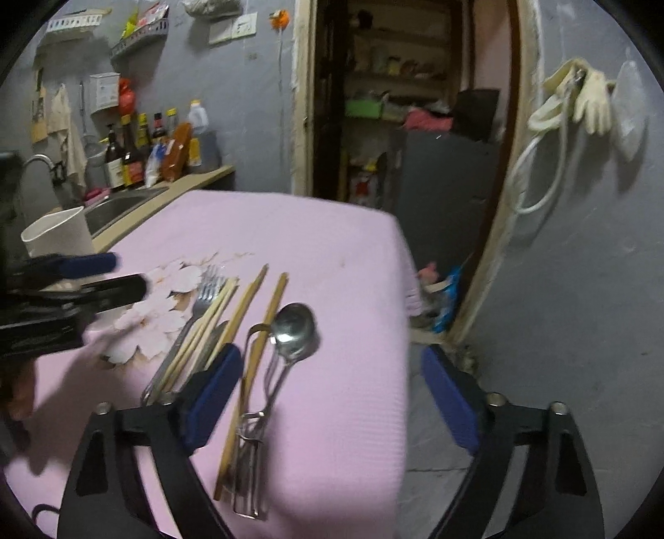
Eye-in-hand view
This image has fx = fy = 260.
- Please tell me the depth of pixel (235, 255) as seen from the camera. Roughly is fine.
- 32 cm
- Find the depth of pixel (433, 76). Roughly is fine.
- 134 cm
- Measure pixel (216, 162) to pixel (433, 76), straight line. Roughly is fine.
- 171 cm
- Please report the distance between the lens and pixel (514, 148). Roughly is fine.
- 58 cm
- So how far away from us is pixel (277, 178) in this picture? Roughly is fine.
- 78 cm
